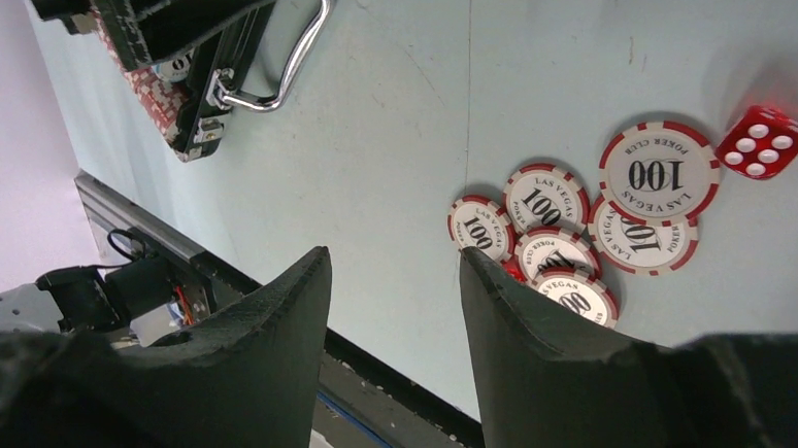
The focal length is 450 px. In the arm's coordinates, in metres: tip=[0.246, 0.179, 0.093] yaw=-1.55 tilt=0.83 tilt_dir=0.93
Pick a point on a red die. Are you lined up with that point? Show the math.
Red die: pixel (766, 138)
Spot straight below the gripper: (511, 183)
Error right in the image ≈ 0.086 m
Error up in the image ≈ 0.039 m
Image right, in the arm's axes = (cos(yaw), sin(yaw)) = (cos(-1.55), sin(-1.55)) = (0.021, -1.000)
Image up, in the arm's axes = (-sin(yaw), cos(yaw)) = (1.000, 0.021)
Move = error right * image right + error up * image up = 0.086 * (0.021, -1.000) + 0.039 * (1.000, 0.021) = (0.041, -0.085) m
Goal = tip + move = (0.246, 0.179) + (0.041, -0.085) = (0.287, 0.094) m
Length of the move = sqrt(0.041^2 + (-0.085)^2) = 0.094 m
Lined up (within 0.02 m)? 0.094 >= 0.02, so no
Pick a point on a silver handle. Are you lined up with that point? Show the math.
Silver handle: pixel (223, 97)
Spot straight below the gripper: (511, 183)
Error right in the image ≈ -0.189 m
Error up in the image ≈ 0.024 m
Image right, in the arm's axes = (cos(yaw), sin(yaw)) = (cos(-1.55), sin(-1.55)) = (0.021, -1.000)
Image up, in the arm's axes = (-sin(yaw), cos(yaw)) = (1.000, 0.021)
Move = error right * image right + error up * image up = -0.189 * (0.021, -1.000) + 0.024 * (1.000, 0.021) = (0.020, 0.190) m
Goal = tip + move = (0.246, 0.179) + (0.020, 0.190) = (0.266, 0.369) m
Length of the move = sqrt(0.020^2 + 0.190^2) = 0.191 m
Lined up (within 0.02 m)? 0.191 >= 0.02, so no
